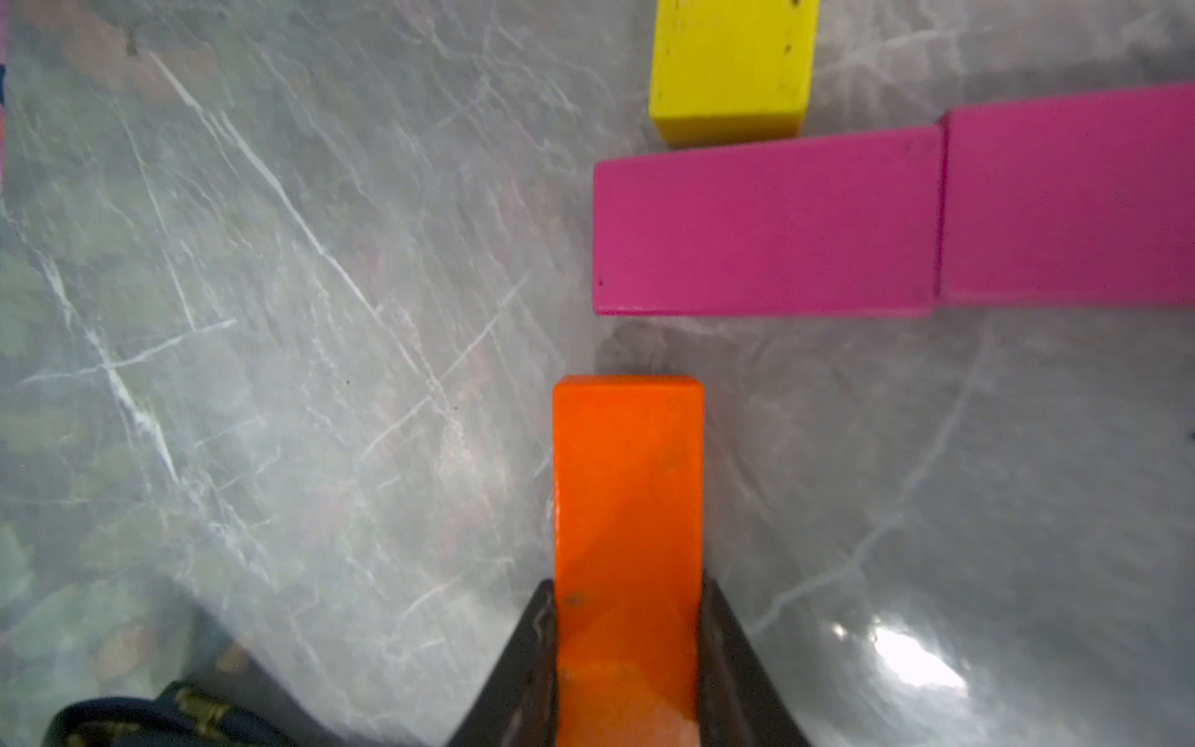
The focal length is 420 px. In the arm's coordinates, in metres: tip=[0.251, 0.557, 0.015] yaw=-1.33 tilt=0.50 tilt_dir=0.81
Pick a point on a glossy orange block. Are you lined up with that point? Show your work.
Glossy orange block: at (627, 491)
Spot straight below the gripper: (614, 604)
Gap right in the image: about 0.007 m
Gap up in the image: about 0.029 m
Image right, in the arm's axes = (cos(yaw), sin(yaw)) = (cos(-1.33), sin(-1.33)) = (0.238, -0.971)
Image up, in the arm's axes = (-sin(yaw), cos(yaw)) = (0.971, 0.238)
Move = gap right * image right + gap up * image up = 0.007 * (0.238, -0.971) + 0.029 * (0.971, 0.238) = (0.030, 0.000) m
Target = tip + move = (0.251, 0.557) + (0.030, 0.000) = (0.281, 0.557) m
Length of the move = sqrt(0.030^2 + 0.000^2) = 0.030 m
Lined up (within 0.02 m)? 0.030 >= 0.02, so no
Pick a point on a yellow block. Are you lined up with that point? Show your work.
Yellow block: at (732, 64)
Spot straight below the gripper: (614, 604)
Gap right in the image: about 0.024 m
Gap up in the image: about 0.099 m
Image right, in the arm's axes = (cos(yaw), sin(yaw)) = (cos(-1.33), sin(-1.33)) = (0.238, -0.971)
Image up, in the arm's axes = (-sin(yaw), cos(yaw)) = (0.971, 0.238)
Move = gap right * image right + gap up * image up = 0.024 * (0.238, -0.971) + 0.099 * (0.971, 0.238) = (0.102, 0.000) m
Target = tip + move = (0.251, 0.557) + (0.102, 0.000) = (0.353, 0.557) m
Length of the move = sqrt(0.102^2 + 0.000^2) = 0.102 m
Lined up (within 0.02 m)? 0.102 >= 0.02, so no
